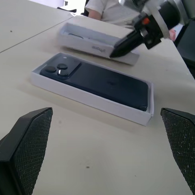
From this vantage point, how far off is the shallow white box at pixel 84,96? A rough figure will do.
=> Around 21 centimetres
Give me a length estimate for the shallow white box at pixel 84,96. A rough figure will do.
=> Around 17 centimetres
